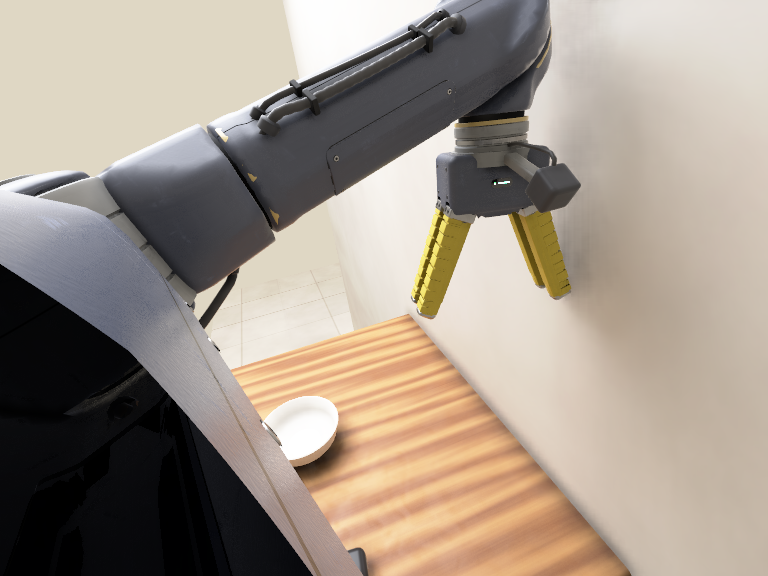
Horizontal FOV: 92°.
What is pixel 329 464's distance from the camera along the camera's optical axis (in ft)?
2.112

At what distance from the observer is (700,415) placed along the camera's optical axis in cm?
31.0

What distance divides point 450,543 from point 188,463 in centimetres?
52.5

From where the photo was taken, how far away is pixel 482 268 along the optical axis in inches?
23.00

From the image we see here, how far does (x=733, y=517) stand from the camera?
1.008 feet

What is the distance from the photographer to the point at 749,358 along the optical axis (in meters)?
0.264

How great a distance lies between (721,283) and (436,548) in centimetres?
45.9

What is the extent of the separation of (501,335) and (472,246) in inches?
5.83

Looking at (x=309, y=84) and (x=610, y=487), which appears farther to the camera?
(x=610, y=487)

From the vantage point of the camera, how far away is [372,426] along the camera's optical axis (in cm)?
70.4

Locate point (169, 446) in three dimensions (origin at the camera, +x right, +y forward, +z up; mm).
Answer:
(-67, 116, -49)

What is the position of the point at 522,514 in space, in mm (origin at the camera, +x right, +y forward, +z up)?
(196, 526, -320)

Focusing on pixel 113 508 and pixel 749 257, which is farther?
pixel 749 257

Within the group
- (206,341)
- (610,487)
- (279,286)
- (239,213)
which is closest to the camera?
(206,341)

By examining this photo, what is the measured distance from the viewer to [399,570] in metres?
0.486

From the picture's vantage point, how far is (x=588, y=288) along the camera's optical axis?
388 mm

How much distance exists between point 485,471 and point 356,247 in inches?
40.84

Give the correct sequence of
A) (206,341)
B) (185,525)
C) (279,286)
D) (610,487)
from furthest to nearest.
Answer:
(279,286)
(610,487)
(185,525)
(206,341)

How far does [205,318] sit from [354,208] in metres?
1.132

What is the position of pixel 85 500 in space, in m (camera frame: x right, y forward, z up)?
(-0.090, 0.113, -0.064)

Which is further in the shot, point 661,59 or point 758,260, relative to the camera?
point 661,59

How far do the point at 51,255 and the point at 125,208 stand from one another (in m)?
0.204

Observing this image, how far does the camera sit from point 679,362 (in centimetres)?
31.5
